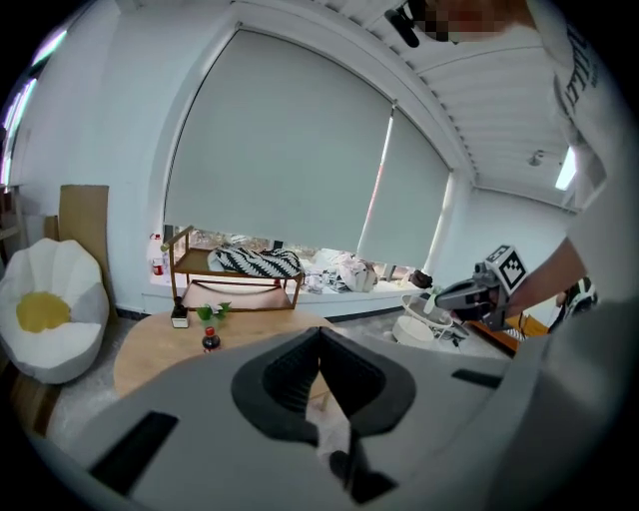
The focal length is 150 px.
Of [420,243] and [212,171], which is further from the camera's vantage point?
[420,243]

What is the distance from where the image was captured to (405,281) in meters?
2.225

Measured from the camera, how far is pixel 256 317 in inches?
28.55

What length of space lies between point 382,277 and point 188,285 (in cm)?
225.9

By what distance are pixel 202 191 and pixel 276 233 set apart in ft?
2.065

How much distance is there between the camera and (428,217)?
2066 mm

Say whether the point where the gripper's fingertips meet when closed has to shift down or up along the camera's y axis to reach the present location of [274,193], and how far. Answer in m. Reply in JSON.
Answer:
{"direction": "up", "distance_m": 0.534}

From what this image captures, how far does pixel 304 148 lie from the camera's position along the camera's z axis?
40.76 inches

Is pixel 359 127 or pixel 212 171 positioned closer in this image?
pixel 212 171

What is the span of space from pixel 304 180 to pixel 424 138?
190.3 cm

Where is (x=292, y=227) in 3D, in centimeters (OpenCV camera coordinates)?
(-24.4, -24.3, 121.7)

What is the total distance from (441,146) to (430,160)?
33.9 centimetres

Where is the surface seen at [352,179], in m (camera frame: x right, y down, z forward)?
(0.291, -0.724, 1.306)

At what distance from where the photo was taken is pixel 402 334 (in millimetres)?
1380

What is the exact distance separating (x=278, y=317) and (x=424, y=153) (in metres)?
2.559

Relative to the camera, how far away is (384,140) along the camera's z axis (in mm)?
1300

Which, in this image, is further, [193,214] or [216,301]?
[193,214]

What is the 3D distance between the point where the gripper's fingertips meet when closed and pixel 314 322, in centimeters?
79.1

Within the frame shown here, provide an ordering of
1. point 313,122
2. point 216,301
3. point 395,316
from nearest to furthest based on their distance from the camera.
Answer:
point 216,301
point 313,122
point 395,316

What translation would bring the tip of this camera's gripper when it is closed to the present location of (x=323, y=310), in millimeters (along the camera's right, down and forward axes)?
(14, 484, 1330)

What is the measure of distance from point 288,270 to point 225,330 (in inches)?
16.46

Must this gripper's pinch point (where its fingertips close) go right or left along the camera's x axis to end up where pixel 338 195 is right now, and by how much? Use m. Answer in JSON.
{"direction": "right", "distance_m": 0.147}

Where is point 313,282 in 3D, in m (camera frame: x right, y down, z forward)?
(-0.075, 0.228, 1.285)

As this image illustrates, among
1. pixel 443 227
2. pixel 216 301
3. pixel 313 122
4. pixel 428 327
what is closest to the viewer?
pixel 216 301

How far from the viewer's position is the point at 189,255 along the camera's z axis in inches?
26.70

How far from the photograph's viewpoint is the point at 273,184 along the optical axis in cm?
103.9

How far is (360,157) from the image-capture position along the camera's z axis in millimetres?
1261
